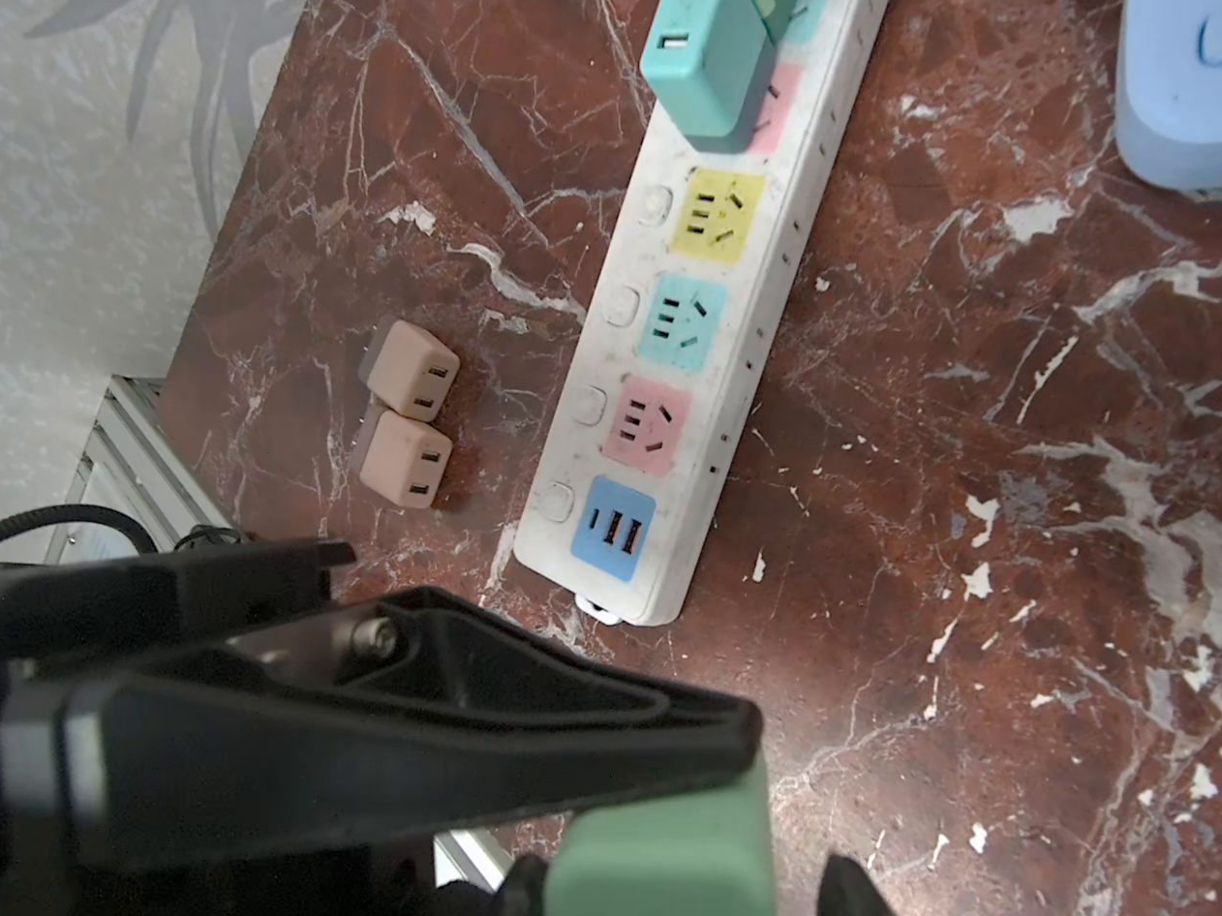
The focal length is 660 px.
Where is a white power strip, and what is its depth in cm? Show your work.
Position in the image: (717, 218)
Edges: (617, 225), (791, 284)
Size in pixels = √((791 - 617)² + (284 - 225)²) = 184 px
Physical size ≈ 8.1 cm
Depth = focal length · physical size / size in pixels = 660 · 8.1 / 184 = 29.1 cm
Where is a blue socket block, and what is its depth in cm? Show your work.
Position in the image: (620, 512)
Edges: (596, 567), (629, 488)
Size in pixels = √((629 - 596)² + (567 - 488)²) = 86 px
Physical size ≈ 3.4 cm
Depth = focal length · physical size / size in pixels = 660 · 3.4 / 86 = 26.1 cm
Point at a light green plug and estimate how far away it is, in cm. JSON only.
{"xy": [658, 879], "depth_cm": 7.6}
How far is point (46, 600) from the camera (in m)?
0.087
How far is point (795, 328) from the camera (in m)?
0.277
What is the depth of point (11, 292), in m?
0.511
